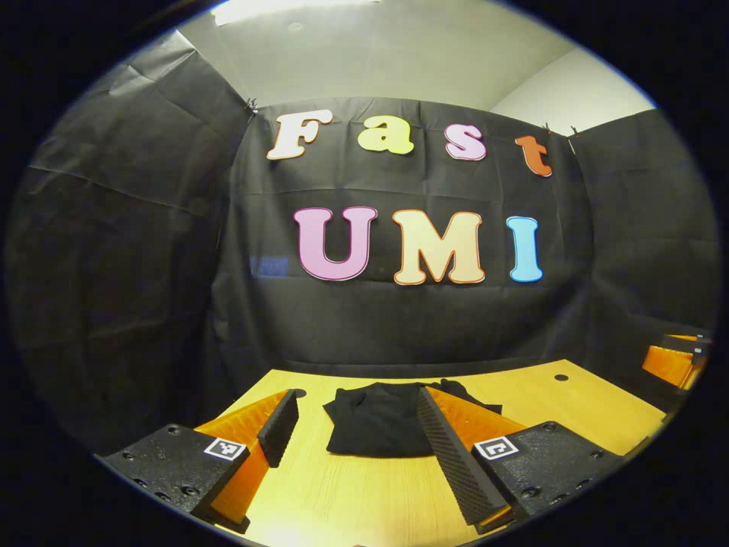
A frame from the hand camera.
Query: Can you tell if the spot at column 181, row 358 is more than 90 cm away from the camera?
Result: no
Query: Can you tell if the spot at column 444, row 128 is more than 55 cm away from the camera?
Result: yes
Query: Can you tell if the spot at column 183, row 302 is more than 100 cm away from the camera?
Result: no
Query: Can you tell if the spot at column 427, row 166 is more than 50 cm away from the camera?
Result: yes
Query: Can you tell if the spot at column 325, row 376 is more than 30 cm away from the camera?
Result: yes
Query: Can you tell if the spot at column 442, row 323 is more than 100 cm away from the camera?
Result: no
